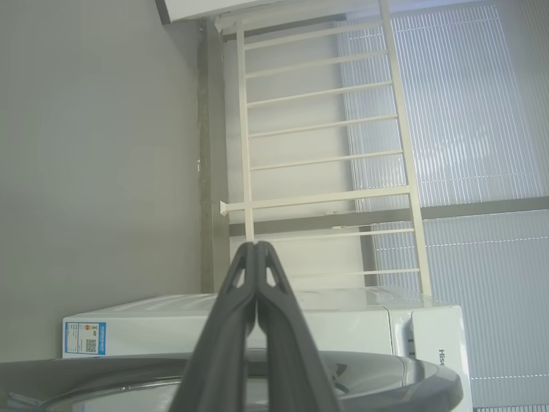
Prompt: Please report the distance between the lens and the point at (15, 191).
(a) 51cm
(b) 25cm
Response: a

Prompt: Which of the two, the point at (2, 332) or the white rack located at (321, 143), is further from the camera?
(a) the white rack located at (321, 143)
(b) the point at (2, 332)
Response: a

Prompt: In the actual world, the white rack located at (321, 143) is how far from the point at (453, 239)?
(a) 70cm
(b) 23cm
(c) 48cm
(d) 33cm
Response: a

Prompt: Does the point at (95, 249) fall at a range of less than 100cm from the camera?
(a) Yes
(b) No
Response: a

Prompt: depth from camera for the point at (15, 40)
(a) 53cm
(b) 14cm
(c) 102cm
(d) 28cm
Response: a

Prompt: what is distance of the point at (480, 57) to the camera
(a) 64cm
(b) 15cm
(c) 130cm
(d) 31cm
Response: c

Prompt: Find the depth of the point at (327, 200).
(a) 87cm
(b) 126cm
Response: b

